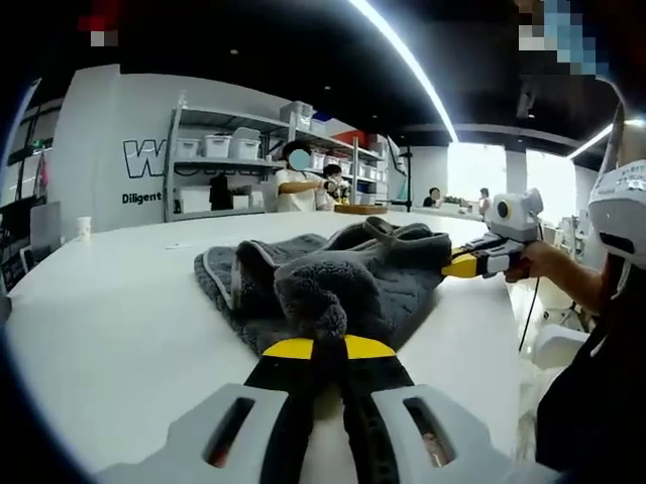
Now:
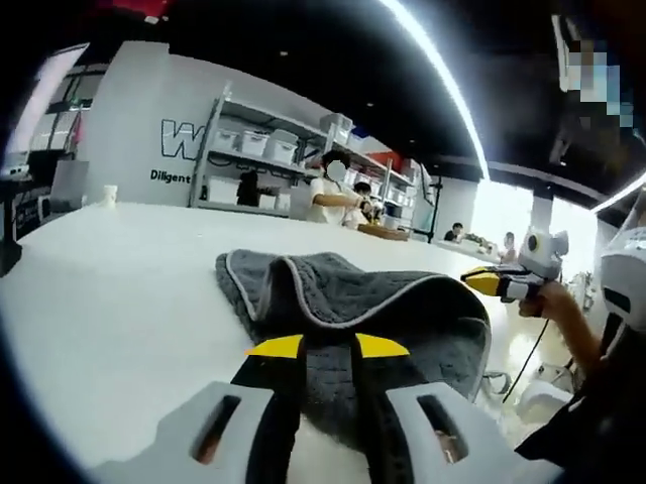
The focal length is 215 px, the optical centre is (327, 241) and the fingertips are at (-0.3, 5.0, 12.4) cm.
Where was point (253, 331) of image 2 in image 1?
[234, 321]
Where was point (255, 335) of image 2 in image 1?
[236, 324]
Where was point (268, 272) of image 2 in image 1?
[236, 258]
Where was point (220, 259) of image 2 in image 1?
[197, 260]
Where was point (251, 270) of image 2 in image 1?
[228, 264]
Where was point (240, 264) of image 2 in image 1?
[218, 261]
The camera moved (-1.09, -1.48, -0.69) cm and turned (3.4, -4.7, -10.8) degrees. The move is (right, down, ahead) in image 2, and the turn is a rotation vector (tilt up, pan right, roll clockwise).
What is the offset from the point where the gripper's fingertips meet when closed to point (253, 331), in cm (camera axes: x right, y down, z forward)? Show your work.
In image 1: (234, 321)
Lens distortion: too large to triangulate
Depth by eye ≈ 16.8 cm
Right of the camera ≈ -6.4 cm
Down from the camera ≈ 7.8 cm
Offset = (right, down, depth) − fingertips = (-6.4, 7.8, 16.8) − (-0.3, 5.0, 12.4) = (-6.1, 2.8, 4.4) cm
Is that point where the fingertips would close? no
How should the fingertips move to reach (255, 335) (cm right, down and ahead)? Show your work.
In image 1: (236, 324)
Lens distortion: too large to triangulate
Depth by eye ≈ 16.5 cm
Right of the camera ≈ -6.1 cm
Down from the camera ≈ 8.0 cm
Offset = (right, down, depth) − fingertips = (-6.1, 8.0, 16.5) − (-0.3, 5.0, 12.4) = (-5.8, 3.0, 4.1) cm
Is that point where the fingertips would close? no
